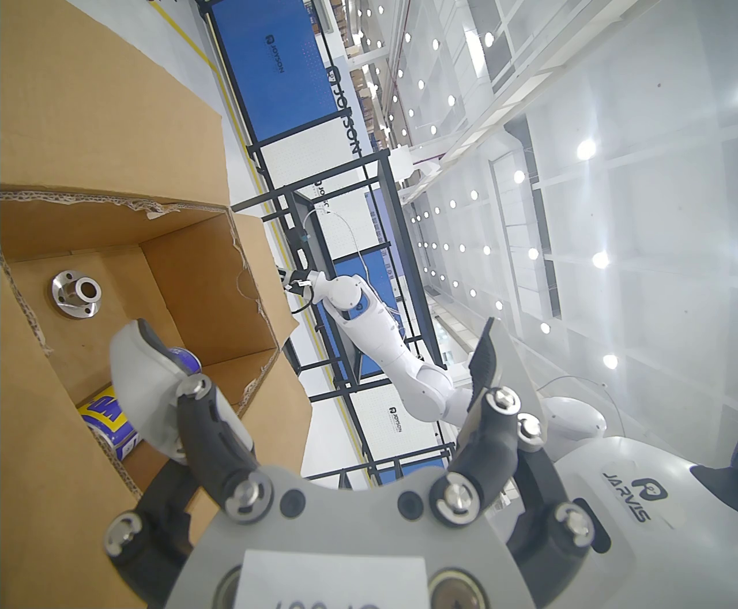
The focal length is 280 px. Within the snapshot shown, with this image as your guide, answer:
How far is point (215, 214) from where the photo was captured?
38.4 cm

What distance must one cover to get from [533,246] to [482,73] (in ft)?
9.254

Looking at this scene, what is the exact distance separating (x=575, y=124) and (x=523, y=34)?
4.542 ft

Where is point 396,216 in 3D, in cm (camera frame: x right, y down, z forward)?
(14.9, -31.5, 93.4)

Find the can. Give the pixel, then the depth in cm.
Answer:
[112,421], 24.4 cm

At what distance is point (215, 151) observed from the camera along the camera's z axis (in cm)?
36.6

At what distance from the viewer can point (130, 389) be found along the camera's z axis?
84 millimetres

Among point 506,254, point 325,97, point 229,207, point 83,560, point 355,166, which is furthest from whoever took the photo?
point 506,254

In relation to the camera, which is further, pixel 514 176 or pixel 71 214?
pixel 514 176

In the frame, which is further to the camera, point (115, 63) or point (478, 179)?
point (478, 179)

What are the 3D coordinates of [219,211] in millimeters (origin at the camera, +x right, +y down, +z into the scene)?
(-185, -136, 377)

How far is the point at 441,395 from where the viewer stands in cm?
60.3

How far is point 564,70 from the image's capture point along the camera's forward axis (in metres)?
3.382

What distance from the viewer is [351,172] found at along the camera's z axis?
2.896 m

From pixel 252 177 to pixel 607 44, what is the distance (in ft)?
14.895

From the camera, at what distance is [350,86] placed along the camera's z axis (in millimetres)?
2809

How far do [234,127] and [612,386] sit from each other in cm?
632.6

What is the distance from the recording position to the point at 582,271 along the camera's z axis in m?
4.191
